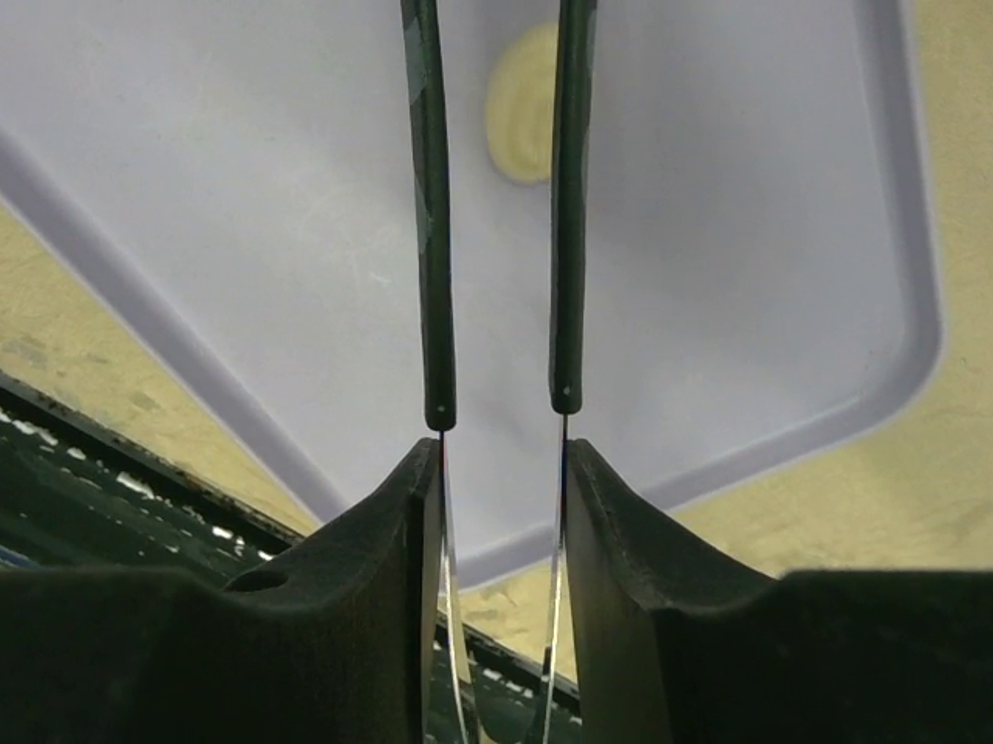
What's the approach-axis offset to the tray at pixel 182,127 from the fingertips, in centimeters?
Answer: 7.7
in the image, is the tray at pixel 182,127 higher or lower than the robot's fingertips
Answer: higher
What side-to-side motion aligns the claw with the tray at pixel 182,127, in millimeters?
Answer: 83 to the left
